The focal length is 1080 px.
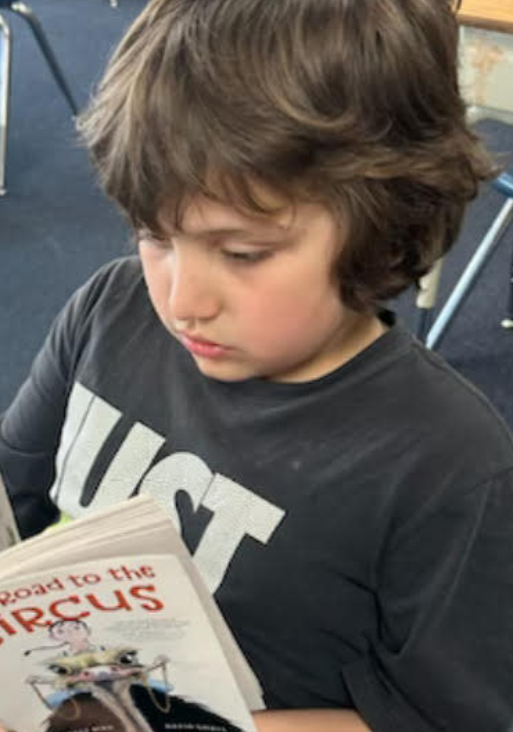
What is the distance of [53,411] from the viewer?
0.87 metres

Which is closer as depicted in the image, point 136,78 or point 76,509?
point 136,78

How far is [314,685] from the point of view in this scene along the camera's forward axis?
28.9 inches

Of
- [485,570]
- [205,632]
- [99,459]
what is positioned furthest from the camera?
[99,459]

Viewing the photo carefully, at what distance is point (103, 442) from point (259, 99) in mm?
298

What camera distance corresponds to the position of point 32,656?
0.54m

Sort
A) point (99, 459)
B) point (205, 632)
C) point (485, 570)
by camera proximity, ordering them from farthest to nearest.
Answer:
point (99, 459)
point (485, 570)
point (205, 632)

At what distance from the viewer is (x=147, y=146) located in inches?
25.5

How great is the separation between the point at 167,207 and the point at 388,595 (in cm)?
28

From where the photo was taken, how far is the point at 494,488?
26.1 inches

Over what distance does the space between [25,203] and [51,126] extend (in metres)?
0.45

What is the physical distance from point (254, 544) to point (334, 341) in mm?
147

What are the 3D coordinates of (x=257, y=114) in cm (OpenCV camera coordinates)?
(0, -14, 63)

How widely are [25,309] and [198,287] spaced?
1.66m

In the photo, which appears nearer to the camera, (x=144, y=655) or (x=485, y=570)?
(x=144, y=655)

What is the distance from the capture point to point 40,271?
240 cm

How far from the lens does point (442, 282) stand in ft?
7.82

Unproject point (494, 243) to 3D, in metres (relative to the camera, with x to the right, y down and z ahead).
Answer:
(0.41, -0.21, 1.93)

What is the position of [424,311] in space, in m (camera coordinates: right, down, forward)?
(0.30, -0.10, 2.00)

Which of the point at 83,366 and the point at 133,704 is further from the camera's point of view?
the point at 83,366

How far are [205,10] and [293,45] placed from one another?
59 millimetres

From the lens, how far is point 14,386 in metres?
2.02

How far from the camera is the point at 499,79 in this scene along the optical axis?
1.55 metres
